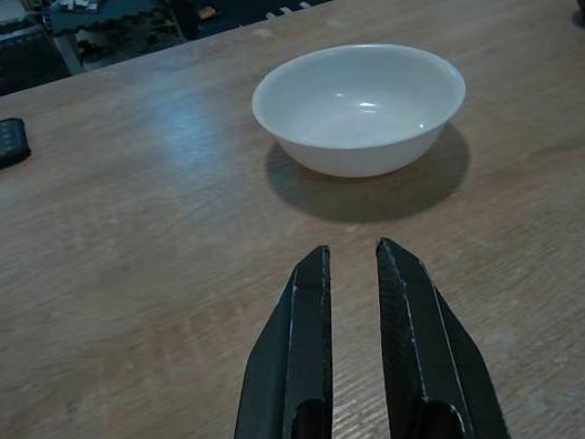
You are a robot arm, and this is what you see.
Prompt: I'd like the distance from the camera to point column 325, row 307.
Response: Approximately 8.2 centimeters.

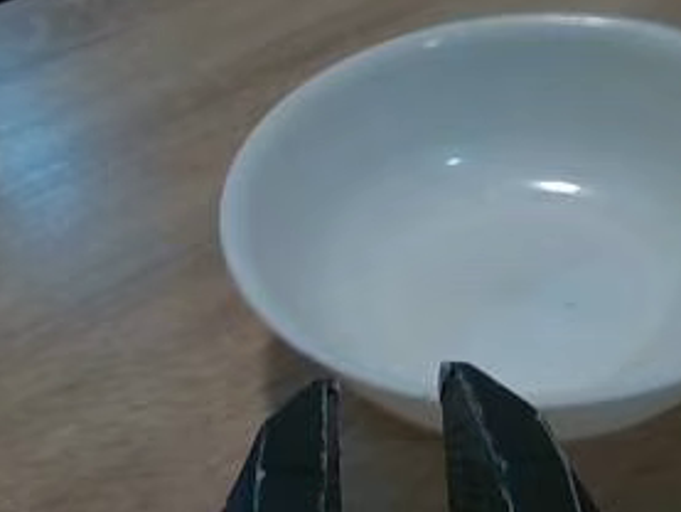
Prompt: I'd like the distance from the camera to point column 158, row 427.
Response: Approximately 26.0 centimeters.

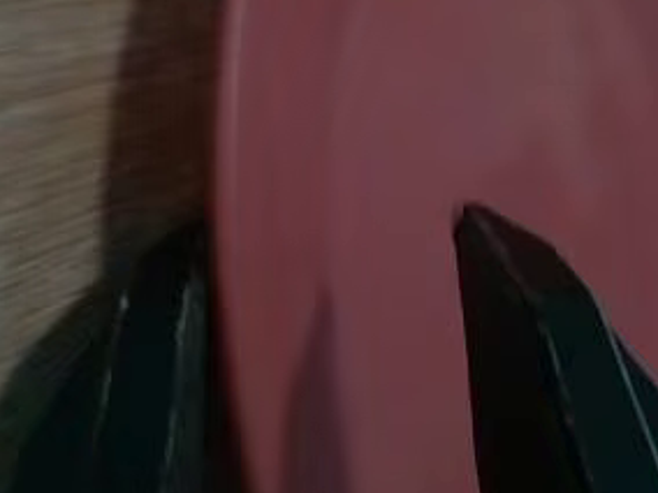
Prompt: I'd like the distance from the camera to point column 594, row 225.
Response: Approximately 20.1 centimeters.

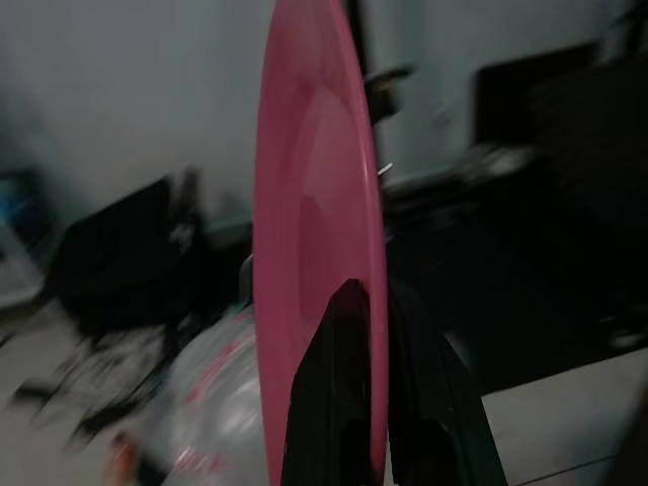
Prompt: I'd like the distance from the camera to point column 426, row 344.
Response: Approximately 7.5 centimeters.

